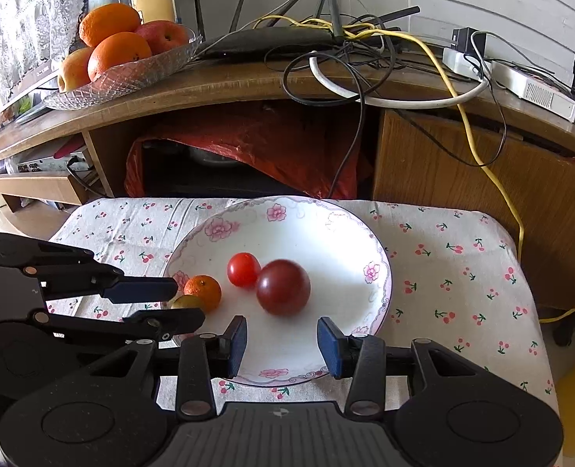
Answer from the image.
[request] Tell me the distance from the viewpoint to the wooden desk at pixel (x=242, y=88).
1: 94 millimeters
2: 153 millimeters
3: 58 millimeters
4: 249 millimeters
[reply] 4
[request] Next: the larger dark red fruit at pixel (x=283, y=288) or the red bag at pixel (x=266, y=141), which is closer to the camera?
1: the red bag
2: the larger dark red fruit
[reply] 2
[request] Q: distance between the small red tomato at pixel (x=243, y=269) and the wooden desk at pixel (x=242, y=88)?
1: 82 millimeters
2: 347 millimeters
3: 169 millimeters
4: 40 millimeters
[reply] 3
[request] Tell me how far into the scene the white floral plate at pixel (x=343, y=235) sits, measured from the camera.
1: 246 millimeters
2: 513 millimeters
3: 118 millimeters
4: 57 millimeters
[reply] 1
[request] the depth at the point at (x=369, y=297)?
1: 201 millimeters
2: 118 millimeters
[reply] 1
